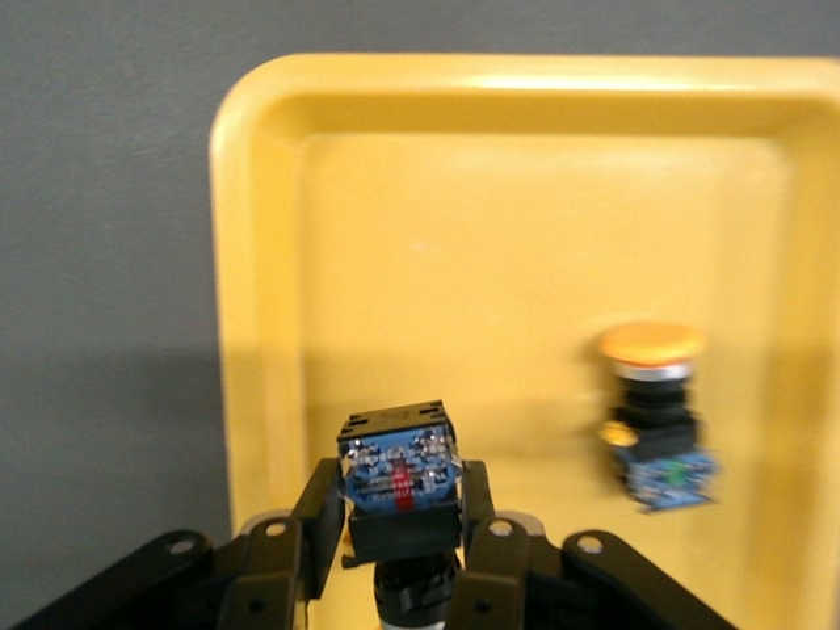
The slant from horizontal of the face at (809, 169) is 65 degrees.
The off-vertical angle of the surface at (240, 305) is 81 degrees.
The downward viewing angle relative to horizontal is 81 degrees.
